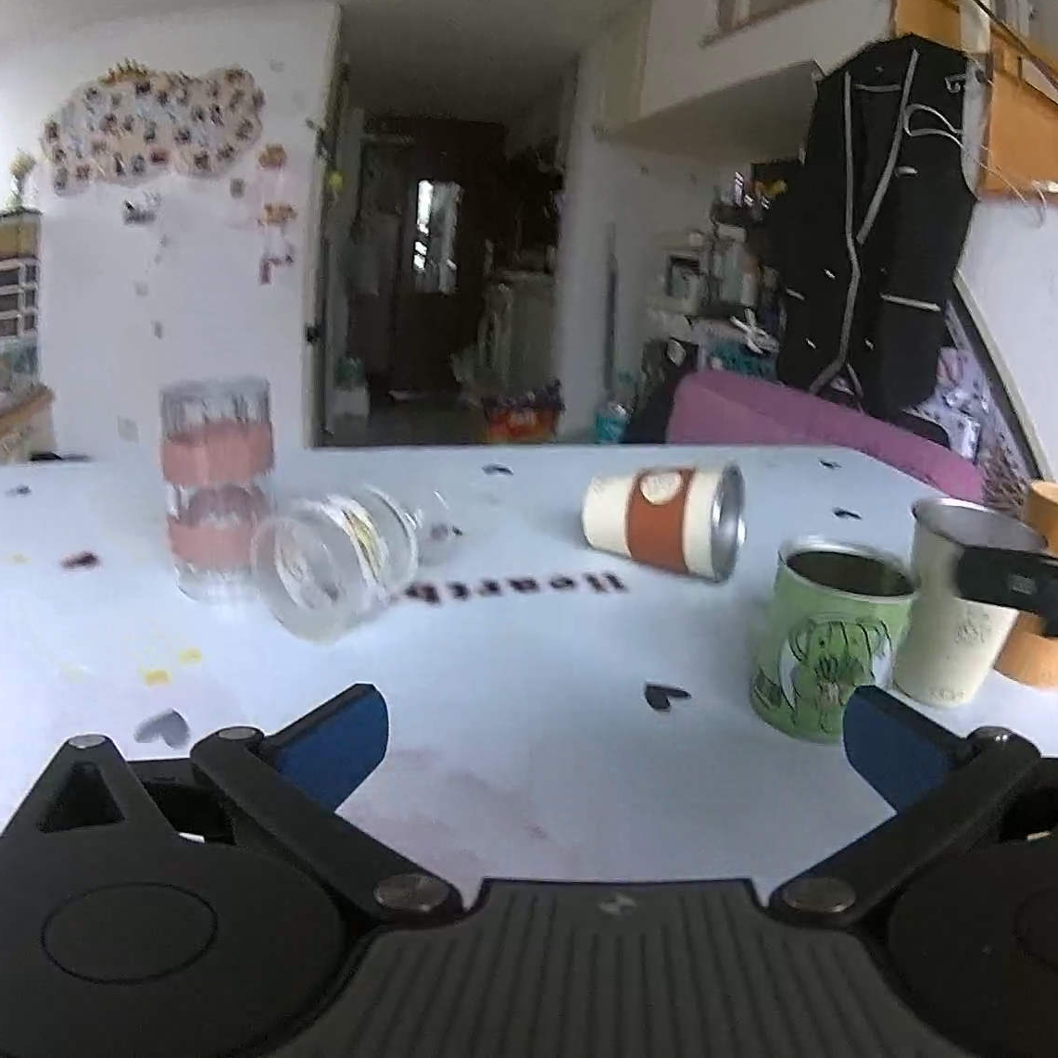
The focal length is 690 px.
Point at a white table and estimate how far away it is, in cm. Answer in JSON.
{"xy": [525, 688], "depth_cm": 34.9}
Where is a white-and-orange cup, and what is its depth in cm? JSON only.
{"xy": [668, 522], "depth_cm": 46.8}
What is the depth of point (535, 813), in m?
0.265
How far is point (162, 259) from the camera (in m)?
1.991
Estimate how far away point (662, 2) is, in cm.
170.4
